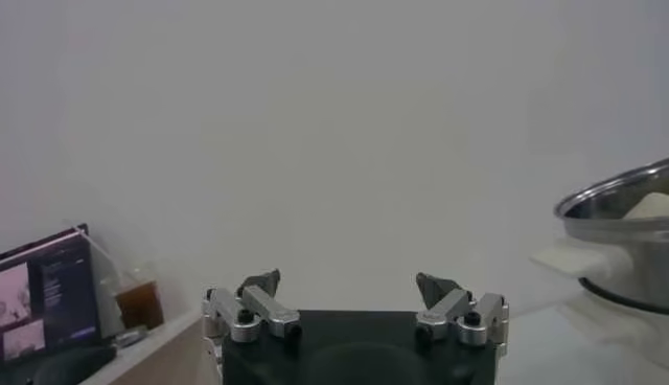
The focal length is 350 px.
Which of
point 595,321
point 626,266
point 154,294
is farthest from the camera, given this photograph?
point 154,294

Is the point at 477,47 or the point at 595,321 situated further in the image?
the point at 477,47

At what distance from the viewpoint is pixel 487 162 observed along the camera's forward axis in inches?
24.67

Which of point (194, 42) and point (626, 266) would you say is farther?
point (194, 42)

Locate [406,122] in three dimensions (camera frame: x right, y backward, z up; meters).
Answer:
(0.133, -0.643, 0.140)

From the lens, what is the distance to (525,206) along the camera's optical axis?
0.620 m

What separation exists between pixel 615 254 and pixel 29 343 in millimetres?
1009

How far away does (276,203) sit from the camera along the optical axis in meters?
0.680

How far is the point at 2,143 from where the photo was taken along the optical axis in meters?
0.763

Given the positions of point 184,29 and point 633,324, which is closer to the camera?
point 633,324

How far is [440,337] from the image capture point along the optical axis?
152mm

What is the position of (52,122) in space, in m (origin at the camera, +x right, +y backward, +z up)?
(-0.615, -0.746, 0.164)

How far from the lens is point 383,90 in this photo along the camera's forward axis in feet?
2.124

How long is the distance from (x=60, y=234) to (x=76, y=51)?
39.7 cm

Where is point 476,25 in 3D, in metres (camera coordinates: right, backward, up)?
(0.259, -0.625, 0.314)

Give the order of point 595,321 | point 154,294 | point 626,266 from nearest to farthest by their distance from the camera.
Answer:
point 626,266 → point 595,321 → point 154,294

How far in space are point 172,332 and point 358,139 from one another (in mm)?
490

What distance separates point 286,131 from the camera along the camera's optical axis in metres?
0.673

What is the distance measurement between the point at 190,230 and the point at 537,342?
65.1cm

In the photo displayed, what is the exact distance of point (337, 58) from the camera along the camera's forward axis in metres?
0.657

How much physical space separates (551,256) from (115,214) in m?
0.787

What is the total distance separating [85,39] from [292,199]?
0.566m

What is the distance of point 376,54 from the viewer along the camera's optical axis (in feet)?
2.124
